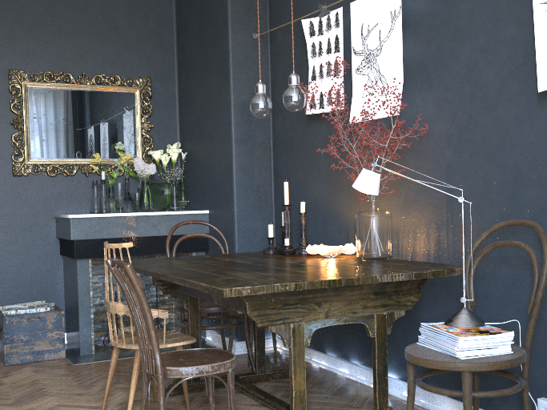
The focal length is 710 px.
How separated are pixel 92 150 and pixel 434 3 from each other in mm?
3069

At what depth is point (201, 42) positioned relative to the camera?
5274mm

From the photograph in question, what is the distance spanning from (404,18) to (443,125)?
24.6 inches

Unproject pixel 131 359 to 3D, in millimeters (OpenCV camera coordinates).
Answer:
(-937, 1026, 4714)

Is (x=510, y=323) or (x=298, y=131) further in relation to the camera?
(x=298, y=131)

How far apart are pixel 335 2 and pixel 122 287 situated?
220 cm

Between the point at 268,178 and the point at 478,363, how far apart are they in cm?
274

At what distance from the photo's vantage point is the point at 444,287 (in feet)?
10.8

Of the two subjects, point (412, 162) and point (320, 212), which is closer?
point (412, 162)

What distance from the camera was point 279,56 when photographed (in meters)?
4.80

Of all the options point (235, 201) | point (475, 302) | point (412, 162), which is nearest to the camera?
point (475, 302)

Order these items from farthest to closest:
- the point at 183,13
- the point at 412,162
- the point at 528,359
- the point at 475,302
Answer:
the point at 183,13, the point at 412,162, the point at 475,302, the point at 528,359

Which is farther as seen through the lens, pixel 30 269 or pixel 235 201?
pixel 30 269

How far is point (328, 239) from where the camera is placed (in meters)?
4.27

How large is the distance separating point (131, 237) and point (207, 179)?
27.3 inches

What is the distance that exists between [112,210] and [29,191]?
0.61 m

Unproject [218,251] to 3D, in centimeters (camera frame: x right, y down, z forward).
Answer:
(-39, 34, 509)

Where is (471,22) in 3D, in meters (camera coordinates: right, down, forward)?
(0.87, -0.80, 3.10)

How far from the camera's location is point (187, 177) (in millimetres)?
5644

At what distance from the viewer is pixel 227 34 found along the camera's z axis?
15.8 feet

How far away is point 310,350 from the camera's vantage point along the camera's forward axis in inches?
176

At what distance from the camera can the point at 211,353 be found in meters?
2.93

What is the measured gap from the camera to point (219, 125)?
501cm
